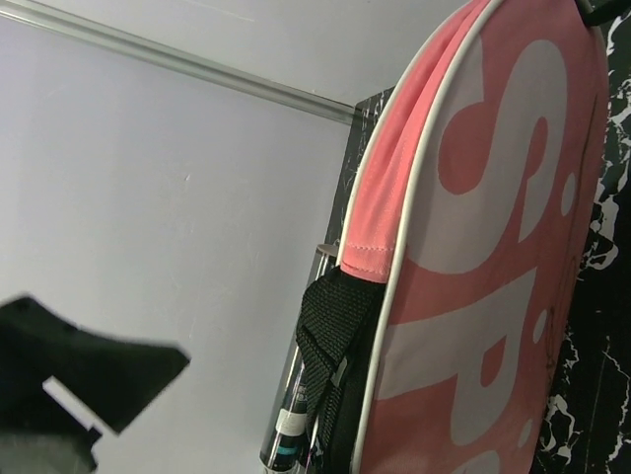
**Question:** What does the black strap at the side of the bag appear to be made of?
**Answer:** Woven synthetic webbing

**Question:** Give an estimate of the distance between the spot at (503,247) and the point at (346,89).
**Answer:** 59.0 cm

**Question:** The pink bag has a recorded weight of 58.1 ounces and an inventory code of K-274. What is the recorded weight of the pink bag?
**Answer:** The recorded weight of the pink bag is 58.1 ounces.

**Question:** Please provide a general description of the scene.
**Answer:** A pink bag with large pale lettering and light piping occupies the right side of the view, with a shiny cylindrical object beside it. A smooth, pale grey surface crossed by a strip fills much of the left, and a black surface with white veining is visible at the right. Part of a dark gripper appears at the lower left.

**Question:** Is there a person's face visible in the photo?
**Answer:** No, there is no person's face visible in the photo.

